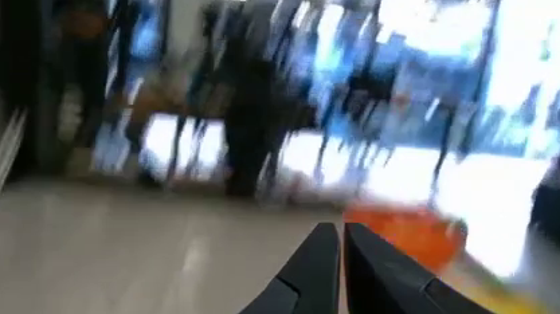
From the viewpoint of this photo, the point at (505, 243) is 3.11 m away.
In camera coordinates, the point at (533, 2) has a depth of 3.60 m.
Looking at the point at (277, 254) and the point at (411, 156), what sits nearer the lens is the point at (277, 254).
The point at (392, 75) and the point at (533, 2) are 1.36 m apart.
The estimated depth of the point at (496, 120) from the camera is 3.80 m.
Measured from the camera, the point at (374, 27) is 3.58 m away.
